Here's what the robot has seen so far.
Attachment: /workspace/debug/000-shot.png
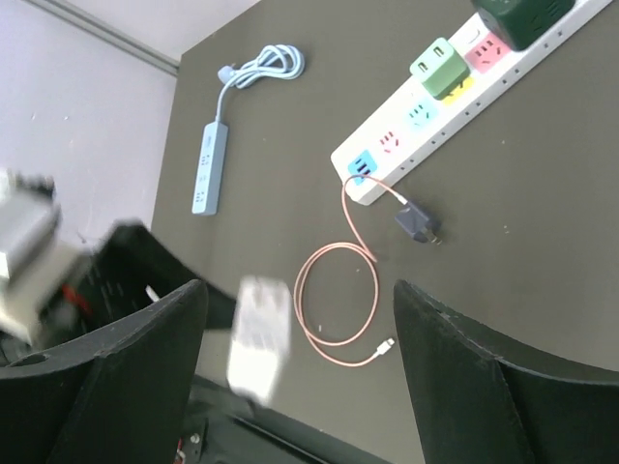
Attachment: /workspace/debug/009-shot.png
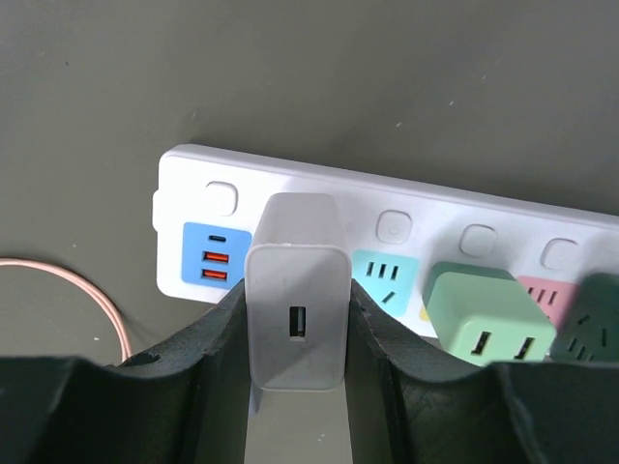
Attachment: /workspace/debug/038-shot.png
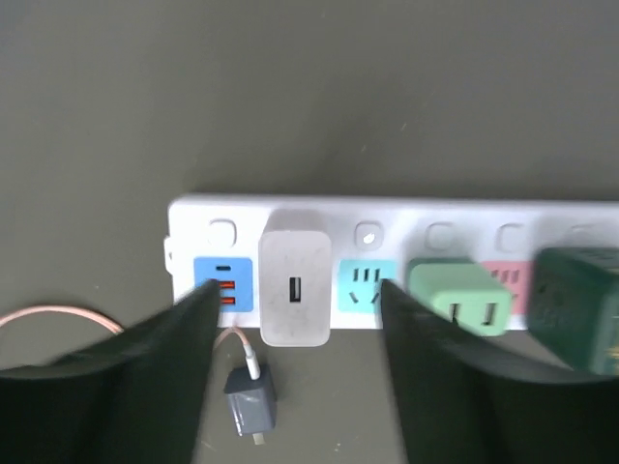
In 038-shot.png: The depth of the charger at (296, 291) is 16.7 cm.
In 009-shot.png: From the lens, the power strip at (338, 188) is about 17.6 cm away.
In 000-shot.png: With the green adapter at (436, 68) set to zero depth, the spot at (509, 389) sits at -28.0 cm.
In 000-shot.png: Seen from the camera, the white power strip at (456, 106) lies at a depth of 37.3 cm.
